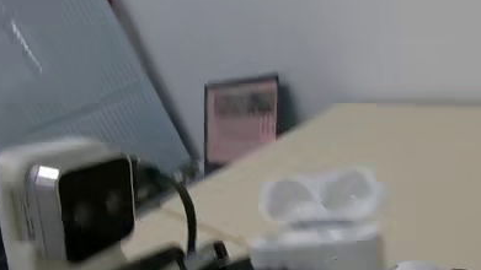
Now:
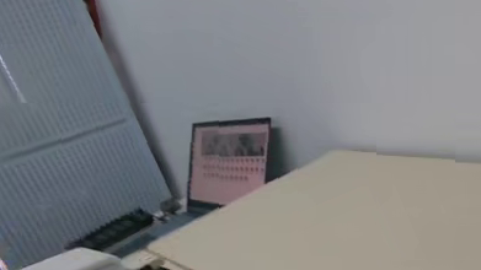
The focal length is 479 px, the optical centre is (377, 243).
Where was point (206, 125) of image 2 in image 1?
[217, 86]
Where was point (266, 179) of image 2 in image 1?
[276, 136]
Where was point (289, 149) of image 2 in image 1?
[298, 104]
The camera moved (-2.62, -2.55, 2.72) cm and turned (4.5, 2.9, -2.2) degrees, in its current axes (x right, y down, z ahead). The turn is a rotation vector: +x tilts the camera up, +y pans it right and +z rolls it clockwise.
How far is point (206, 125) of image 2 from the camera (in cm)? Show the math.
Match in image 1: (217, 86)
Lens distortion: small
Without the rotation = (217, 86) rotated by (-4.5, -2.9, 2.2) degrees = (199, 118)
Disparity in x = 199 - 206 = -7 px, too small to triangulate
Depth by eye ~ 103.2 cm
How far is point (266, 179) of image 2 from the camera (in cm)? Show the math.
Match in image 1: (276, 136)
Lens distortion: small
Without the rotation = (276, 136) rotated by (-4.5, -2.9, 2.2) degrees = (256, 170)
Disparity in x = 256 - 266 = -10 px
Pixels from centre = 256 - 377 = -121 px
Depth = (focal length * move right - pixels from centre * move ahead) / disparity = (479 * (-2.62) - (-121) * 2.72) / (-10) = (-1254.98 - (-329.12)) / (-10) = -925.86 / (-10) = 92.6 cm
